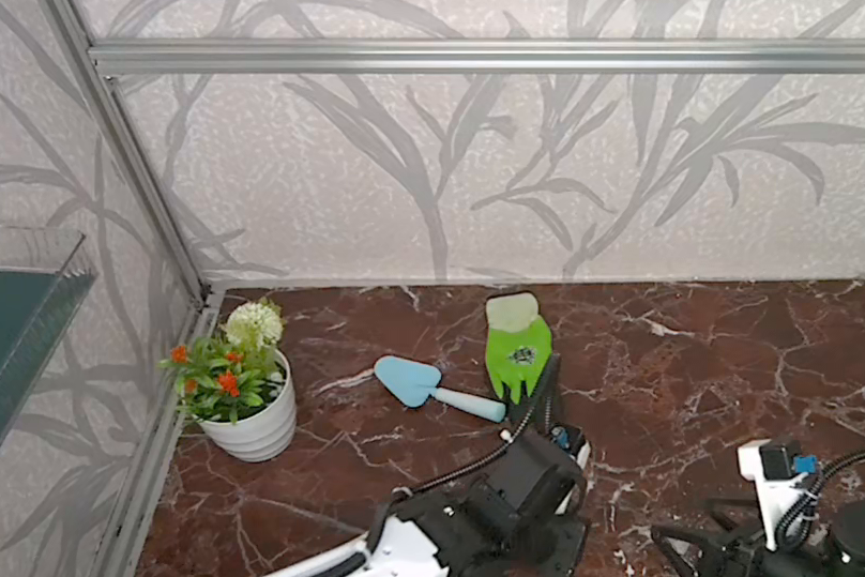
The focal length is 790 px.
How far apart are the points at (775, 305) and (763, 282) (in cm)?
5.1
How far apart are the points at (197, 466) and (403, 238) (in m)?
0.44
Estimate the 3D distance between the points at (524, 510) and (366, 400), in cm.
51.3
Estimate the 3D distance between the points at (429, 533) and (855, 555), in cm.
31.9
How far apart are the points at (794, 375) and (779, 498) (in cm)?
48.1
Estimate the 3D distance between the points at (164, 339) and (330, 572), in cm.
82.6
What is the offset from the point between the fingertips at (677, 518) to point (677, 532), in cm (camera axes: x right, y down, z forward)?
-1.0, 0.0, -6.0
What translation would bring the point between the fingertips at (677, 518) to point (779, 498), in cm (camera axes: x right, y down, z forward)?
7.6, -3.4, -7.8
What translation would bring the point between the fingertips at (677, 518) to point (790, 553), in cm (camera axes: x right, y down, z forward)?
8.3, 1.3, -8.5
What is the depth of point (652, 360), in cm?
114.8
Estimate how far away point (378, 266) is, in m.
1.25
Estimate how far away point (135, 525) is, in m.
1.00
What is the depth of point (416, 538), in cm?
58.5
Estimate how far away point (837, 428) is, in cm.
107.0
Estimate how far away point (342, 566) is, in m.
0.52
